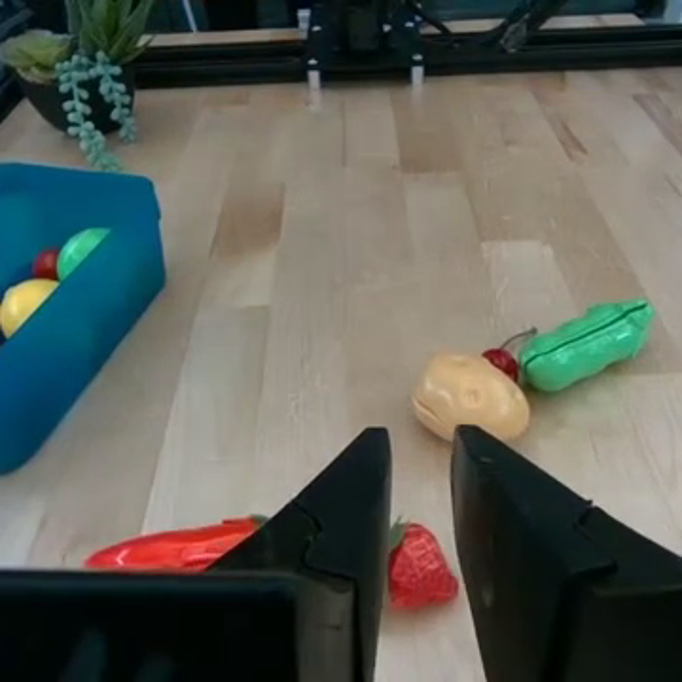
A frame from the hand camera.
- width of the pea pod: 1.1 in
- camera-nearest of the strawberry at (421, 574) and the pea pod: the strawberry
